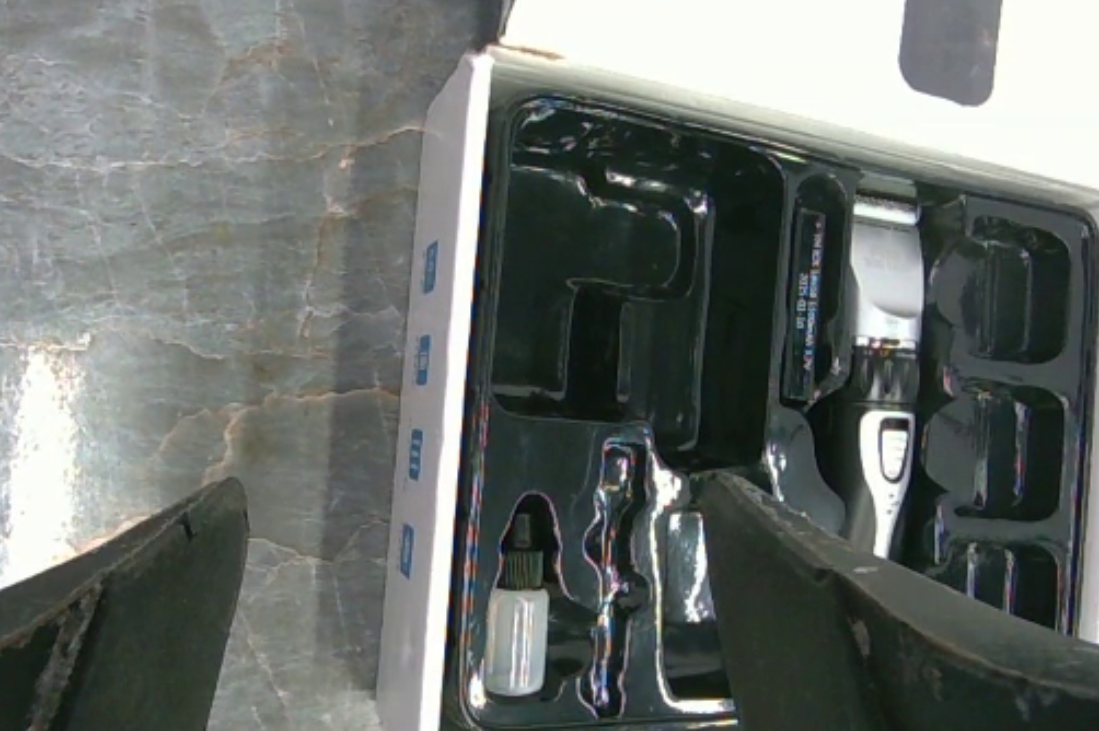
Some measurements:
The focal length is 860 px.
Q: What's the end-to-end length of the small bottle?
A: about 5.4 cm
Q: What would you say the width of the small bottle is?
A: about 1.8 cm
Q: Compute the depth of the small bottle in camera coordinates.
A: about 25.4 cm
